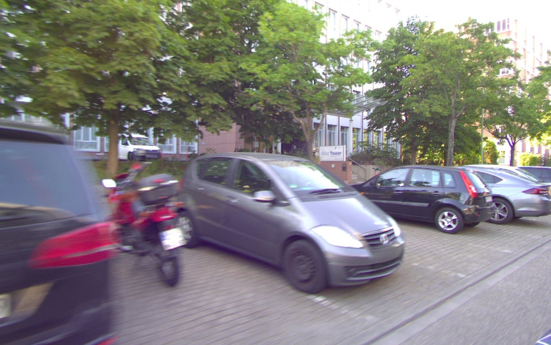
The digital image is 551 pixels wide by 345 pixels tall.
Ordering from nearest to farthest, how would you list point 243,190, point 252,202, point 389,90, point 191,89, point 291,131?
point 252,202
point 243,190
point 191,89
point 291,131
point 389,90

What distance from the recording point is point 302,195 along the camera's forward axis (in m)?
4.42

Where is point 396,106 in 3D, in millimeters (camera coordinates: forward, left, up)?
(25284, -8475, 4495)

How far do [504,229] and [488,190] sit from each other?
1416mm

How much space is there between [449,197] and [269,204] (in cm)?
518

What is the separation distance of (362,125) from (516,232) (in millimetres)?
27778

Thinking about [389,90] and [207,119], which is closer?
[207,119]

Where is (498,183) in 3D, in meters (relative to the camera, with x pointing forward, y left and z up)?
(9.70, -5.92, -0.28)

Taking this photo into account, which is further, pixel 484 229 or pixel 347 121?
pixel 347 121

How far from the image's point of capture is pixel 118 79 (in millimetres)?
12309

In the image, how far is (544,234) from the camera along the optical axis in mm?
8168

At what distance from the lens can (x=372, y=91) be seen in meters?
27.4

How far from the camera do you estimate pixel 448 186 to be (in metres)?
8.12

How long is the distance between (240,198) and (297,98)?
35.6 ft

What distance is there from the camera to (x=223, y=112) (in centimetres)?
1445

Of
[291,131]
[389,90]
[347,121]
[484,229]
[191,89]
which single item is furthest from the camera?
[347,121]

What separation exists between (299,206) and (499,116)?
28333 mm

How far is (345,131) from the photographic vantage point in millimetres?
33889

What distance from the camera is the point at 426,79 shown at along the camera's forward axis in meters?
23.6

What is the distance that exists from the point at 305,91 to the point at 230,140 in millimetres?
13939

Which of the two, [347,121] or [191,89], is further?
[347,121]

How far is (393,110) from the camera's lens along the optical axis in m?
27.5

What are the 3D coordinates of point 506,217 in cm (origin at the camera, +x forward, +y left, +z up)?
(948, -597, -110)
